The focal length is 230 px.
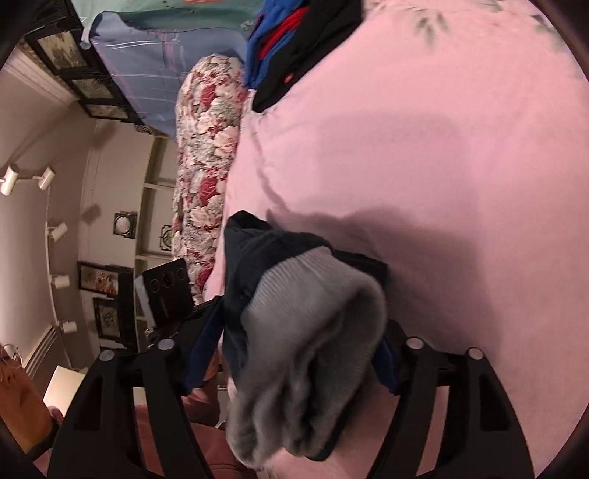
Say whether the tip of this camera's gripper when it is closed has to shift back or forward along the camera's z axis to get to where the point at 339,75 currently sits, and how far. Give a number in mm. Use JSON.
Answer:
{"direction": "forward", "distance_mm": 45}

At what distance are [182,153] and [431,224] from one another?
37.78 inches

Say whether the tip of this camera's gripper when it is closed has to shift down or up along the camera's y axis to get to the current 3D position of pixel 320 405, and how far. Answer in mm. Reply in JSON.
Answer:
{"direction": "down", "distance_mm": 44}

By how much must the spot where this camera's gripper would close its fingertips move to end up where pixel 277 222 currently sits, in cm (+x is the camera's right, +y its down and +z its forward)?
(-1.8, -5.8, 14.7)

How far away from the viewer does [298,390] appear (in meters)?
0.085

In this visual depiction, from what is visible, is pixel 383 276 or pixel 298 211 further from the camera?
pixel 298 211

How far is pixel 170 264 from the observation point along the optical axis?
0.965 ft

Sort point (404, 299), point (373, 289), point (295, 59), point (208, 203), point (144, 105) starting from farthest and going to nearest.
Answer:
point (144, 105)
point (208, 203)
point (295, 59)
point (404, 299)
point (373, 289)

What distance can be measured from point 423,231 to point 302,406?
0.105 meters

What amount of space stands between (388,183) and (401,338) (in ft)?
0.296

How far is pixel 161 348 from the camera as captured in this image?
6.8 centimetres

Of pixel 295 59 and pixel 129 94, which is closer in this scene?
pixel 295 59

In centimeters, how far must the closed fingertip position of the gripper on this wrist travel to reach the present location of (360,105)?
15.4

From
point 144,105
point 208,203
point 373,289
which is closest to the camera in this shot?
point 373,289

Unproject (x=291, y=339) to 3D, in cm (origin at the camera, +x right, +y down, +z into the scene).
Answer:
(0.0, 3.8, 8.1)

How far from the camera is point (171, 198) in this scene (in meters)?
2.236

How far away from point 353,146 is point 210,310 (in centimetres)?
14.8

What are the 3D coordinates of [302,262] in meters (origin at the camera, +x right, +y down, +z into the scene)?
(0.005, 0.009, 0.092)

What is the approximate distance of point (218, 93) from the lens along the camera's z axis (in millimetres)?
514

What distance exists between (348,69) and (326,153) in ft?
0.288

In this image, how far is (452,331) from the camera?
7.7 centimetres

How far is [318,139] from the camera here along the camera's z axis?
0.206m

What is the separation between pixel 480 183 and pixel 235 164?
59.6cm

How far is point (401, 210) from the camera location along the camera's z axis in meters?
0.116

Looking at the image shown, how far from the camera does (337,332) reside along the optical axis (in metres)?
0.088

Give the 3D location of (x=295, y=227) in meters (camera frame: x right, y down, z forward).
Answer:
(0.004, -0.013, 0.233)

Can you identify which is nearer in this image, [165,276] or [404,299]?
[404,299]
